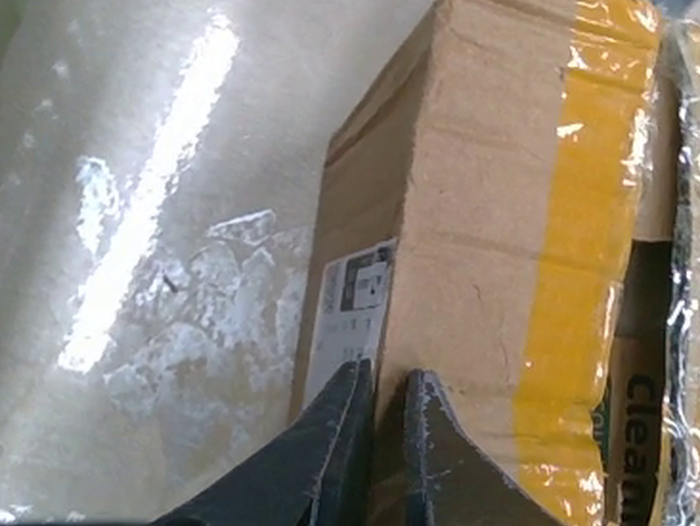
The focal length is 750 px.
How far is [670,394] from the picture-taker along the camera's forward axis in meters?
0.165

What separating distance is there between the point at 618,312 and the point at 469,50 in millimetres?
69

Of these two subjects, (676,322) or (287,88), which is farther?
(287,88)

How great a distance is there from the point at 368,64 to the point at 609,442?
186 millimetres

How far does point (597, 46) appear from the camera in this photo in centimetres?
17.4

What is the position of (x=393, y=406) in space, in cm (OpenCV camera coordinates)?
(0.9, 2.8, 14.5)

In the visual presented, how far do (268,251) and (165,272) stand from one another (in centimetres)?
3.7

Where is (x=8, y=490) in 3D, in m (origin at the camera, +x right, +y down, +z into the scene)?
(-0.108, 0.072, 0.248)

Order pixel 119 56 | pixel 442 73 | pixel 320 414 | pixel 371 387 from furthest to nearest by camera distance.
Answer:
pixel 119 56
pixel 442 73
pixel 371 387
pixel 320 414

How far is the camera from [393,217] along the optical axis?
162 millimetres

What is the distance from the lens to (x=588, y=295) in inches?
6.46

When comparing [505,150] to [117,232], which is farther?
[117,232]

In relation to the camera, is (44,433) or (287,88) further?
(287,88)

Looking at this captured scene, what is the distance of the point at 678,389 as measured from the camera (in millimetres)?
165

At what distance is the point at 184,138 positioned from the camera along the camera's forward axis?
278mm

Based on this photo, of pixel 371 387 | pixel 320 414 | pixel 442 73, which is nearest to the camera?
pixel 320 414

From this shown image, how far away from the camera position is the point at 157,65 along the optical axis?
279mm

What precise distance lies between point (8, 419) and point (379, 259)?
0.506 ft

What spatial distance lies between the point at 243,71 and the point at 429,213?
15.5 cm

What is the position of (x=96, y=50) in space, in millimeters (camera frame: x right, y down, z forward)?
(-89, -76, 274)

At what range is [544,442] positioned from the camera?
15.6 cm

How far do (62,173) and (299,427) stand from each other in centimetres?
19.0

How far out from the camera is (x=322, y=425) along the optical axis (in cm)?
10.9
